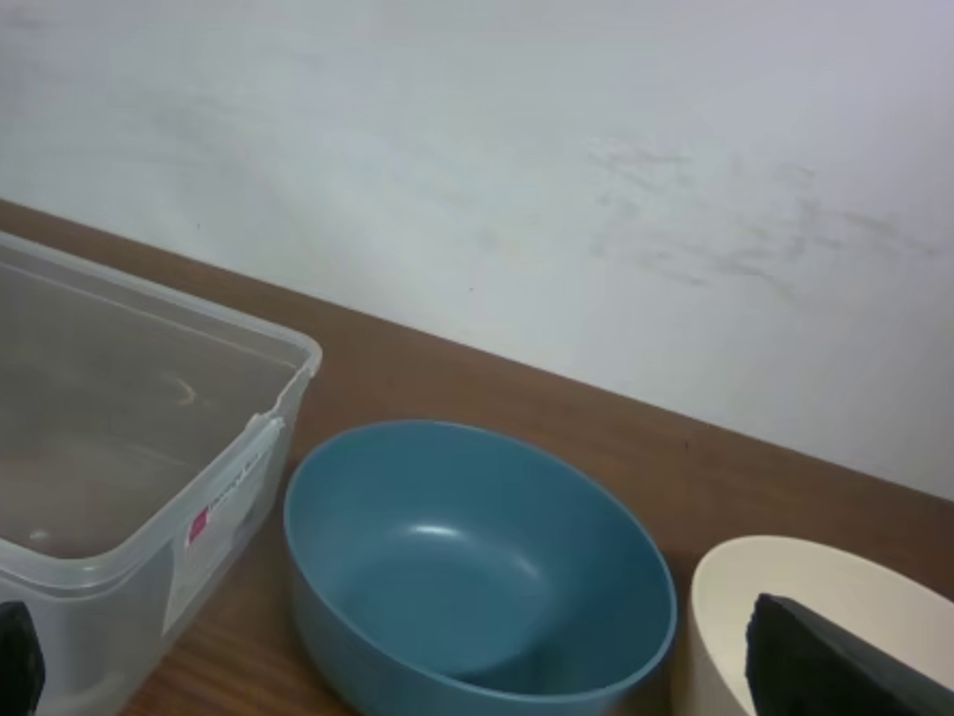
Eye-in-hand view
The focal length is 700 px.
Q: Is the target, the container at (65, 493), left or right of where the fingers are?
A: Left.
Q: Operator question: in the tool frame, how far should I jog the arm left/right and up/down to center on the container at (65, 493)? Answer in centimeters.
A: Left by 16.1 centimeters, then down by 12.8 centimeters.
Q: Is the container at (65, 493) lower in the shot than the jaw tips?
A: No.
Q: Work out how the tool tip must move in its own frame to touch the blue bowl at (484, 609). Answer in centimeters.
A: Right by 5.3 centimeters, then down by 17.5 centimeters, then forward by 19.8 centimeters.
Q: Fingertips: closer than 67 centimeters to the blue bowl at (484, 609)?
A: Yes.
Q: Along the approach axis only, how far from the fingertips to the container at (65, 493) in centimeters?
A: ~22.8 centimeters.
